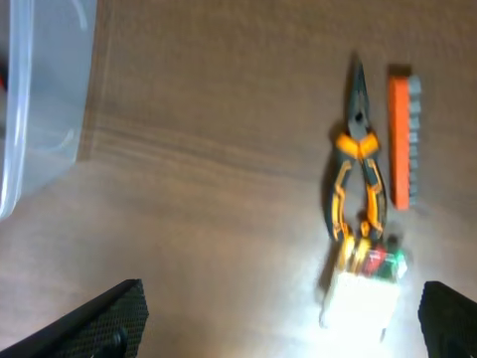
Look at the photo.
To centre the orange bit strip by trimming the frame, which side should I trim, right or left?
Left.
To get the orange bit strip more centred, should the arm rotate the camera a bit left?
No.
